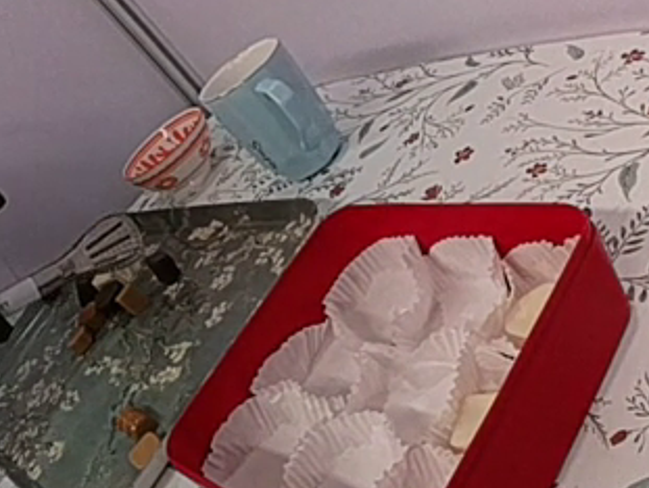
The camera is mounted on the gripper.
The spot at (x=462, y=213) sits 36.6cm from the camera.
The distance from the camera to the spot at (x=19, y=253) is 83.7cm.
From the viewpoint of this photo, the spot at (x=170, y=384) is 50.3cm away.
